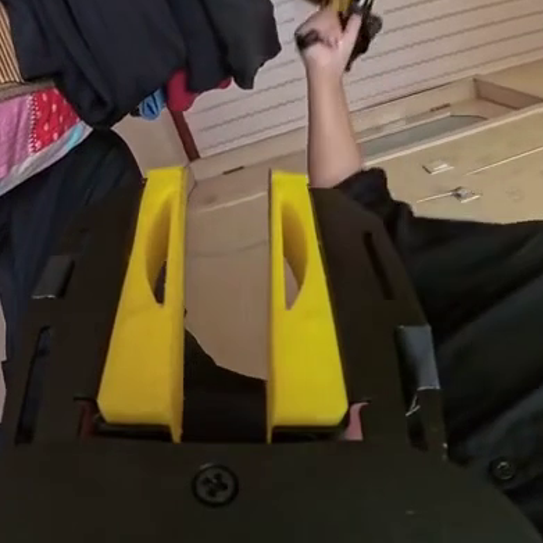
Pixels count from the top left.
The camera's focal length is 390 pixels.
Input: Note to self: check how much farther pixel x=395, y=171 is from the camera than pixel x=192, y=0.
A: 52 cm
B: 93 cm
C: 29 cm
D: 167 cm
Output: D: 167 cm
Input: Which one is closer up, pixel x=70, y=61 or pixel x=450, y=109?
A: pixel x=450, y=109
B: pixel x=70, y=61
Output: B: pixel x=70, y=61
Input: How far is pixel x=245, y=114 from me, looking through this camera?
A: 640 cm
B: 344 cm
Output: B: 344 cm
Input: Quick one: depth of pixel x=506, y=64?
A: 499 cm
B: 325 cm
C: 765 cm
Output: B: 325 cm
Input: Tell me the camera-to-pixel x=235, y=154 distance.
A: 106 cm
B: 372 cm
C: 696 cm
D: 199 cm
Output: B: 372 cm
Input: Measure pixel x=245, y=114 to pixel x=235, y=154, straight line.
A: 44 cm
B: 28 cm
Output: A: 44 cm
